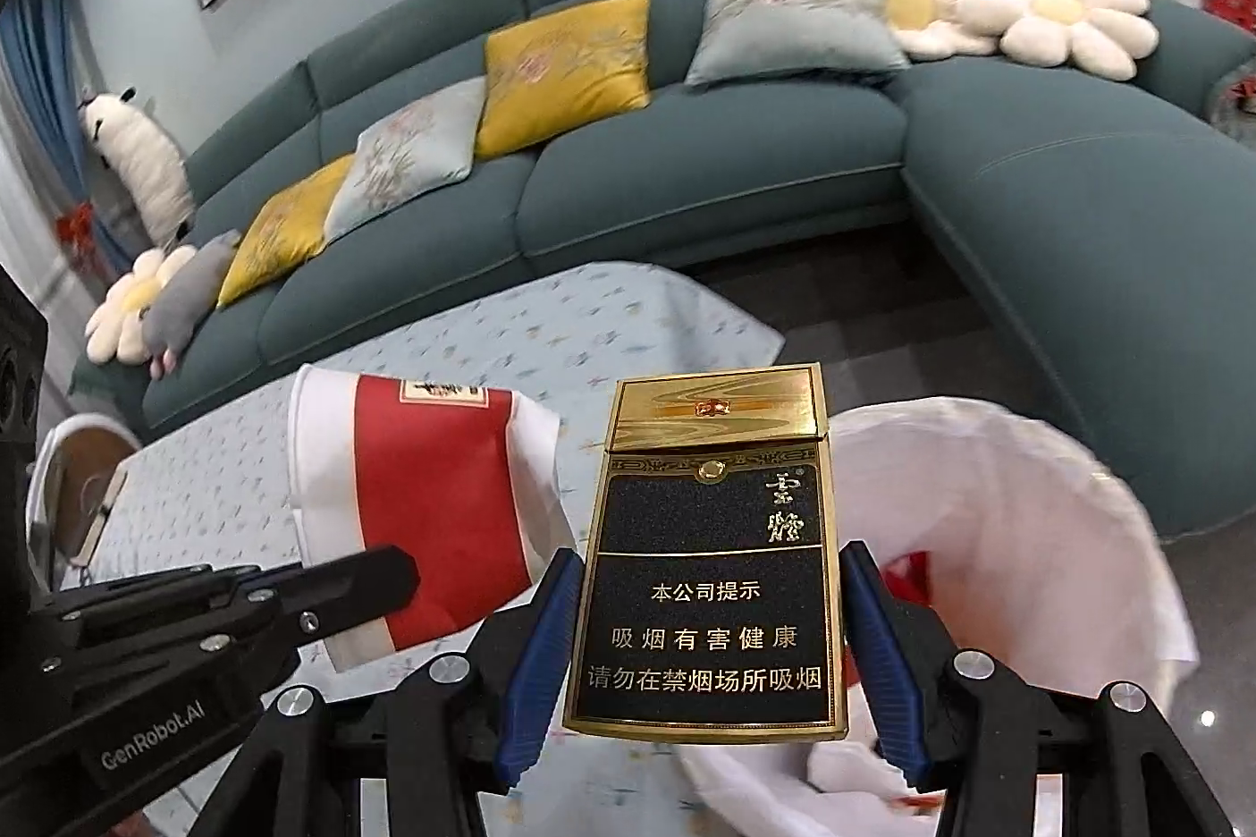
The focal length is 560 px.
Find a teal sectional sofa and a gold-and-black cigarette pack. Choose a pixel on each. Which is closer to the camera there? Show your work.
Teal sectional sofa: pixel (1110, 251), depth ≈ 44.0 cm
Gold-and-black cigarette pack: pixel (712, 564), depth ≈ 10.5 cm
Compare the depths: 10.5 < 44.0
Closer: gold-and-black cigarette pack
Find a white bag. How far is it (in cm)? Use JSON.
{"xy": [1021, 537], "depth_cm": 30.5}
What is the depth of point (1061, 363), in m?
0.475
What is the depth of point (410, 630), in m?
0.123
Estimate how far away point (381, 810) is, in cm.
21.3
